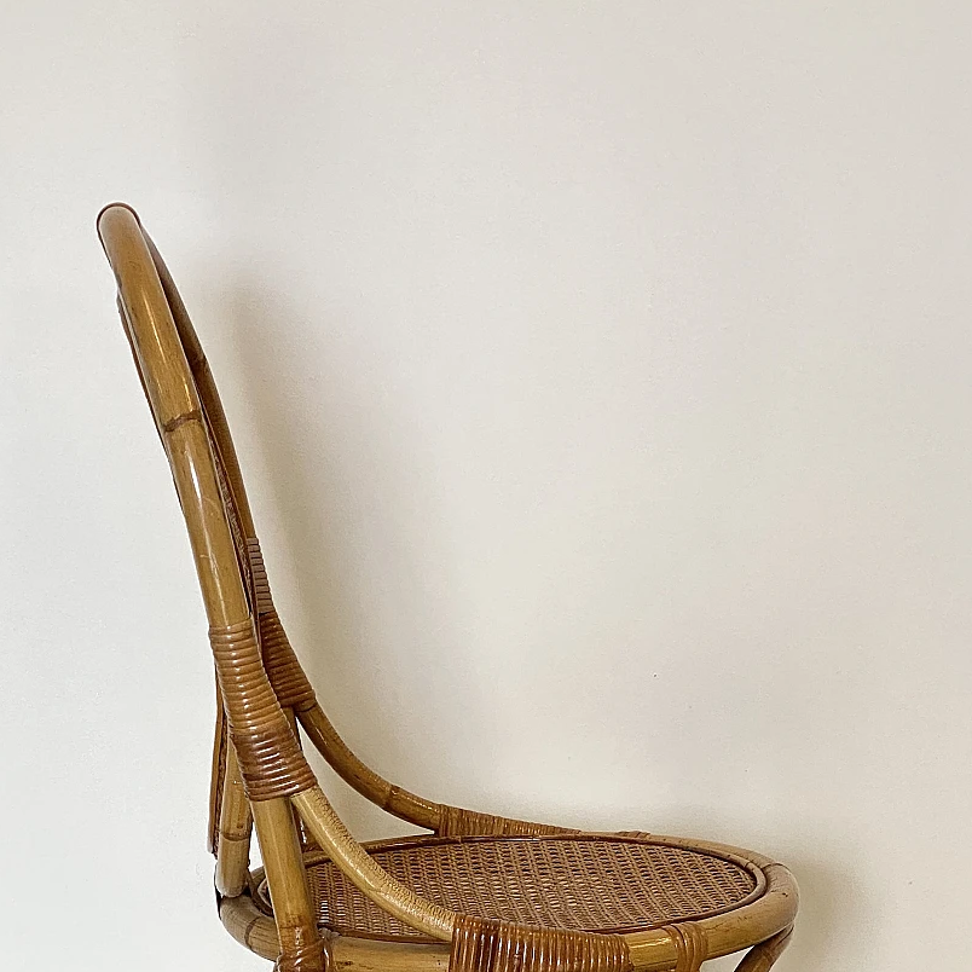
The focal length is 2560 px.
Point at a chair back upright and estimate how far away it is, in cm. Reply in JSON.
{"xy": [229, 602], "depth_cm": 170.4}
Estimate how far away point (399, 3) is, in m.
2.17
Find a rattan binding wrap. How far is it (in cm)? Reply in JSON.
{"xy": [532, 955], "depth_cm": 169.4}
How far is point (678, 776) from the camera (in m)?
2.25
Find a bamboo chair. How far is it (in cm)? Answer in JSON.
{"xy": [428, 949], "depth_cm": 171.8}
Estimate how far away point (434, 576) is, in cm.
222.6
